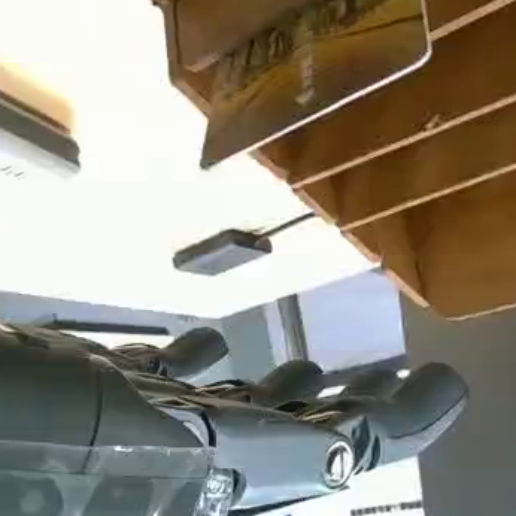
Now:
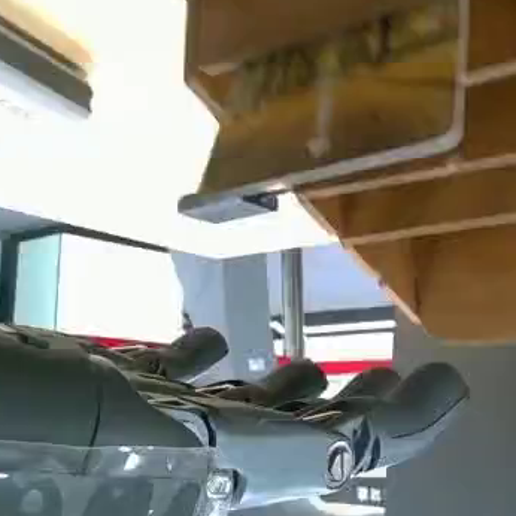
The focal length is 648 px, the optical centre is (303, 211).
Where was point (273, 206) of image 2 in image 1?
[267, 248]
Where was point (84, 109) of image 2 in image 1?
[72, 164]
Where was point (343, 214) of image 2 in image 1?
[336, 197]
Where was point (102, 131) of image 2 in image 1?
[91, 190]
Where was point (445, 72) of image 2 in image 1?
[410, 11]
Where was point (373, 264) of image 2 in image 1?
[371, 246]
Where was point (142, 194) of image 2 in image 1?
[136, 254]
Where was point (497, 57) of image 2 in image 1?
[455, 13]
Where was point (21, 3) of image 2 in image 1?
[2, 65]
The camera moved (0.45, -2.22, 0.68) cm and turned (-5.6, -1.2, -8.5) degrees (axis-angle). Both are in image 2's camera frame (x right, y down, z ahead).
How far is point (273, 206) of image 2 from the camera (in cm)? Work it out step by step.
Same point in image 1: (267, 248)
Lens distortion: small
With the camera's turn undone = (267, 248) rotated by (5.6, 1.2, 8.5) degrees = (280, 180)
Parallax in y = 180 − 206 = -26 px
Pixels from centre = 180 − 211 = -31 px
Depth = (focal length × move down − pixels from centre × move ahead) / parallax = (648 × (-2.22) − (-31) × 0.68) / (-26) = (-1438.56 − (-21.08)) / (-26) = -1417.48 / (-26) = 54.5 cm
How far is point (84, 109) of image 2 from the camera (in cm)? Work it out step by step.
Same point in image 1: (72, 164)
Lens distortion: small
With the camera's turn undone = (72, 164) rotated by (5.6, 1.2, 8.5) degrees = (98, 67)
Parallax in y = 67 − 109 = -42 px
Pixels from centre = 67 − 211 = -144 px
Depth = (focal length × move down − pixels from centre × move ahead) / parallax = (648 × (-2.22) − (-144) × 0.68) / (-42) = (-1438.56 − (-97.92)) / (-42) = -1340.64 / (-42) = 31.9 cm
